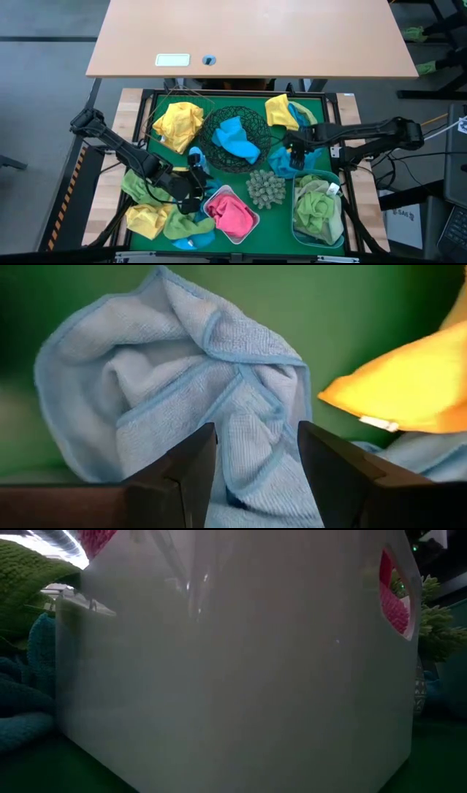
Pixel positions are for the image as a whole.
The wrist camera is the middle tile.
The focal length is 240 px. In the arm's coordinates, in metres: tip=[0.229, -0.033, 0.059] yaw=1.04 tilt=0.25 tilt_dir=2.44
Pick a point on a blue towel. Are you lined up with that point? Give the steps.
Blue towel: at (218, 404)
Going straight down, the gripper lands at: (247, 417)
Error right in the image ≈ -0.018 m
Error up in the image ≈ 0.008 m
Image right, in the arm's axes = (cos(yaw), sin(yaw)) = (cos(1.04), sin(1.04)) = (0.506, 0.862)
Image up, in the arm's axes = (-sin(yaw), cos(yaw)) = (-0.862, 0.506)
Move = error right × image right + error up × image up = -0.018 × (0.506, 0.862) + 0.008 × (-0.862, 0.506) = (-0.016, -0.011) m
Target = tip + move = (0.229, -0.033) + (-0.016, -0.011) = (0.213, -0.044) m
Length of the move = √((-0.016)² + (-0.011)²) = 0.019 m
Lined up (within 0.02 m)? 0.019 < 0.02, so yes
